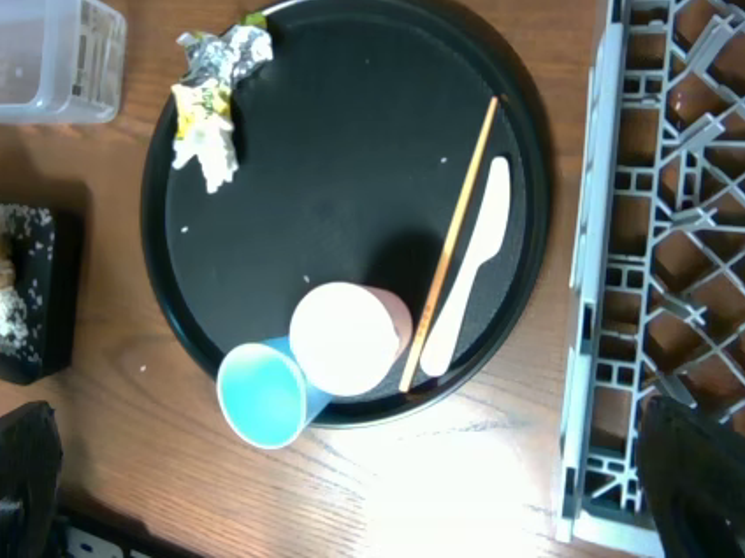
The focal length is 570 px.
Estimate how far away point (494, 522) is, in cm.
43.8
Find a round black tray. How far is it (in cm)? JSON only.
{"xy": [359, 111], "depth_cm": 47.7}
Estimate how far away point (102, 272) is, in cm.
57.8
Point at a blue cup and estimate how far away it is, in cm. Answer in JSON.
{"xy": [273, 402], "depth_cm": 42.5}
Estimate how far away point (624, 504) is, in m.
0.390
